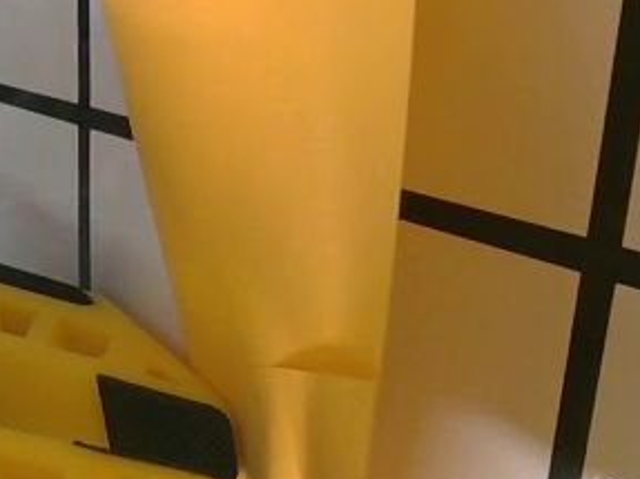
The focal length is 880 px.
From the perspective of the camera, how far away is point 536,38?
3.81 inches

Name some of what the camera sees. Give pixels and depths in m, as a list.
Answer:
- paper (266, 5): 0.110 m

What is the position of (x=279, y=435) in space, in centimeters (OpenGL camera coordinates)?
(-0.6, -2.7, -12.0)

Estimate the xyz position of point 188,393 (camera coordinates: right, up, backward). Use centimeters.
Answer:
(-2.1, -2.4, -13.7)

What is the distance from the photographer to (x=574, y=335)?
100mm

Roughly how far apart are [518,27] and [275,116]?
32 millimetres

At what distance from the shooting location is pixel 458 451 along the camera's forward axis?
4.50 inches

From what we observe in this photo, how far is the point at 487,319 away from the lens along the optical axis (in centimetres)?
10.8

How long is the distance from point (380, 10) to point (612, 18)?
0.03 meters

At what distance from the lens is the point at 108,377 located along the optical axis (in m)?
0.13

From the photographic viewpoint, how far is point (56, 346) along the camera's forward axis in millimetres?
141

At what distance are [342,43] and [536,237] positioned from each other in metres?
0.03

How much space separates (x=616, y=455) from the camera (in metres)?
0.10

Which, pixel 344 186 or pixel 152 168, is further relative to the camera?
pixel 152 168

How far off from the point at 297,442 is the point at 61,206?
0.08m

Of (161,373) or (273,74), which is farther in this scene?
(161,373)

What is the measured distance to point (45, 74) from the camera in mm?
166
